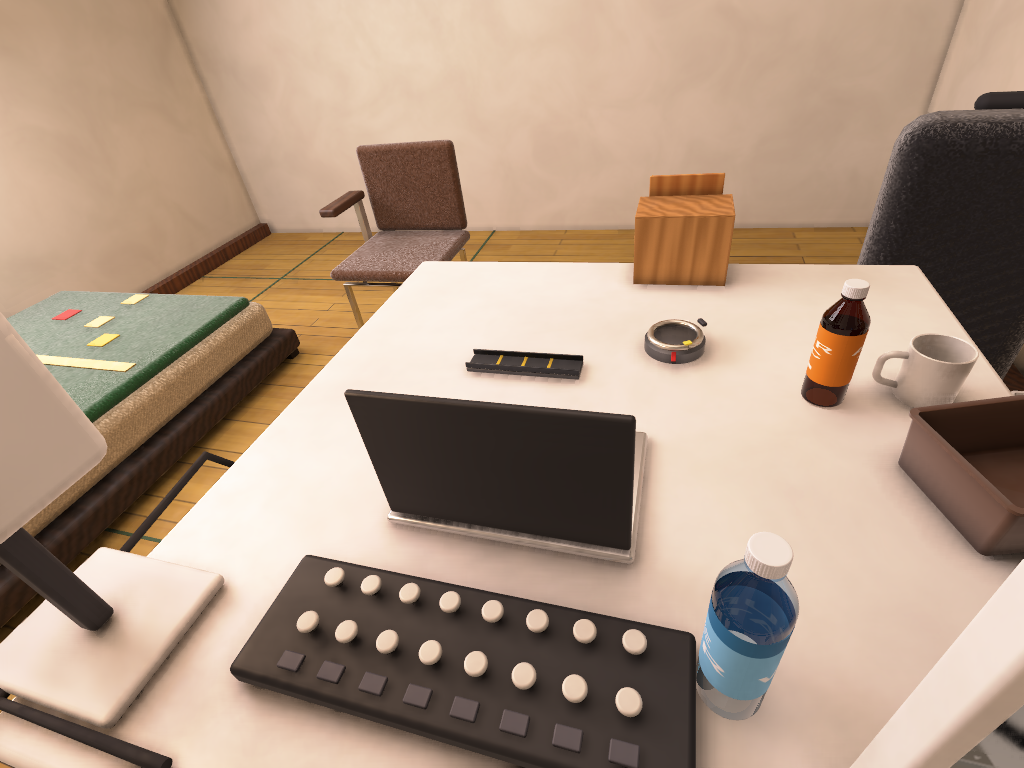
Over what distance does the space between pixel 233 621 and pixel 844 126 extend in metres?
3.396

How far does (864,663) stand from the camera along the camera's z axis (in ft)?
1.666

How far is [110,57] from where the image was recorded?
2.980 m

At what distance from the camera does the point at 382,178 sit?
225.5 cm

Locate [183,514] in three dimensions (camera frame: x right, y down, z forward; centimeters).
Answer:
(-115.5, 45.9, 179.4)

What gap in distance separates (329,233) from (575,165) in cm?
200.5

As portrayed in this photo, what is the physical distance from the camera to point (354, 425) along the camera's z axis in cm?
90.0

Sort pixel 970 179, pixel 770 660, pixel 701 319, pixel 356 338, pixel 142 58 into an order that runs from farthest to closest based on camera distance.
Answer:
pixel 142 58
pixel 970 179
pixel 356 338
pixel 701 319
pixel 770 660

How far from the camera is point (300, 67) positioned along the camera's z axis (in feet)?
10.828

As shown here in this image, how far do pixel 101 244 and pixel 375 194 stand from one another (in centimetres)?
193.5

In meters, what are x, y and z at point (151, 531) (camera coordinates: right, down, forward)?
(-1.235, 0.505, 1.749)

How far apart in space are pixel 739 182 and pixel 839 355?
269.1 cm

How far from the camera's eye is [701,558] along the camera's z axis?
61.9 cm

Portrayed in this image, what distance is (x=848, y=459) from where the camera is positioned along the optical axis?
2.335ft

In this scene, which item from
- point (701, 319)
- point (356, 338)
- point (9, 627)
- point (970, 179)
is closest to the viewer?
point (701, 319)

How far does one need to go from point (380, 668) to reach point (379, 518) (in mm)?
228

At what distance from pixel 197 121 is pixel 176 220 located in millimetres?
728

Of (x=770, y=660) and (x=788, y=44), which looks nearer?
(x=770, y=660)

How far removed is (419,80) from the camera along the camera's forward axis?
10.336 ft

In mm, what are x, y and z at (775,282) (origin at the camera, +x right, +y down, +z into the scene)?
(579, -223, 1122)

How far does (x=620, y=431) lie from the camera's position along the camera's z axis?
19.88 inches

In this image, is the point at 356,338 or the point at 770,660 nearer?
the point at 770,660

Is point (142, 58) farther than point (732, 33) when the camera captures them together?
Yes
